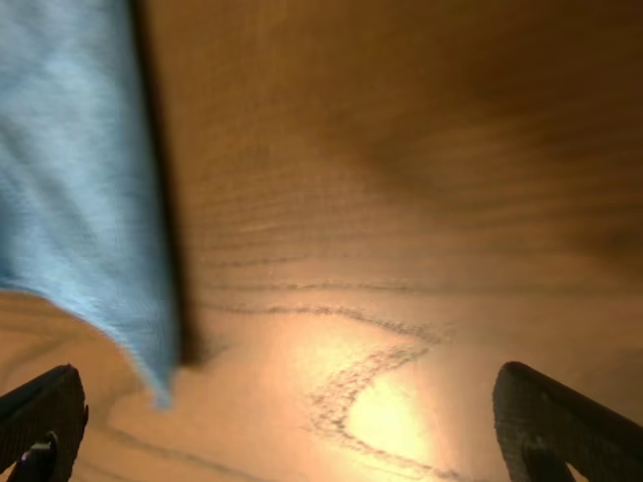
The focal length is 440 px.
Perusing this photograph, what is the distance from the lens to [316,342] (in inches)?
6.61

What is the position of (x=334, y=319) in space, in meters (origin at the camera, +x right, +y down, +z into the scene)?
(0.004, 0.029, 0.163)

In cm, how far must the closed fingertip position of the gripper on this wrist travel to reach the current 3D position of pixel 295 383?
8.3

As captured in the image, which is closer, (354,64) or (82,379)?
(354,64)

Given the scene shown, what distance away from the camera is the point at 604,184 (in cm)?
12.6

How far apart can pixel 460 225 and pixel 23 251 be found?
22.2cm

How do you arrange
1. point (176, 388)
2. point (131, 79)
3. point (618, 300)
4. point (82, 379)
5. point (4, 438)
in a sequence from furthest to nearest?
point (82, 379) > point (176, 388) > point (131, 79) > point (618, 300) > point (4, 438)

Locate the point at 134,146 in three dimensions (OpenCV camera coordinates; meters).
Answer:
(-0.082, -0.041, 0.183)

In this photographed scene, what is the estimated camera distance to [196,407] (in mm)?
197

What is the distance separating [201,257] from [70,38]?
115 millimetres

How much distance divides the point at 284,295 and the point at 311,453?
0.066 meters

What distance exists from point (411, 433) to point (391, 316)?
0.043 meters

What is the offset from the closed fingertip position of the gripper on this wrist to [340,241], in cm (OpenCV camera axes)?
(1.5, -3.4, 6.3)

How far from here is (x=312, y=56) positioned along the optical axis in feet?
0.495

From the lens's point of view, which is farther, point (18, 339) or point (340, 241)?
point (18, 339)

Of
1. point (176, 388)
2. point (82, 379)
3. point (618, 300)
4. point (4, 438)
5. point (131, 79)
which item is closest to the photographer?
point (4, 438)

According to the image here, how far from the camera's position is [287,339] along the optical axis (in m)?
0.173

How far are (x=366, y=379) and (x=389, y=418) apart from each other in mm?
16

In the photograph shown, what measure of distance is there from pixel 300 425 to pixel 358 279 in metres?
0.067

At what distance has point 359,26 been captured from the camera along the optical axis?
0.143 m

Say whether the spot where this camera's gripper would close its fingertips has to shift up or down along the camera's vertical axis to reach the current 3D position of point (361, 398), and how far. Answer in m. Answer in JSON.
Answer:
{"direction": "down", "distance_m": 0.024}

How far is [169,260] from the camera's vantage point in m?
0.190

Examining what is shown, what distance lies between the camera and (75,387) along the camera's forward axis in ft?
0.292

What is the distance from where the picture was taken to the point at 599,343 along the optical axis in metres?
0.133

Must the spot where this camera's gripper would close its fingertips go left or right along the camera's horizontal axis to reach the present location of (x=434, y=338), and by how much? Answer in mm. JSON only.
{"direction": "right", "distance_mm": 47}

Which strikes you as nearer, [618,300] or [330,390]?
[618,300]

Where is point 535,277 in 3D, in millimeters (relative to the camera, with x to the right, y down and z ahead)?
(64, 11, 136)
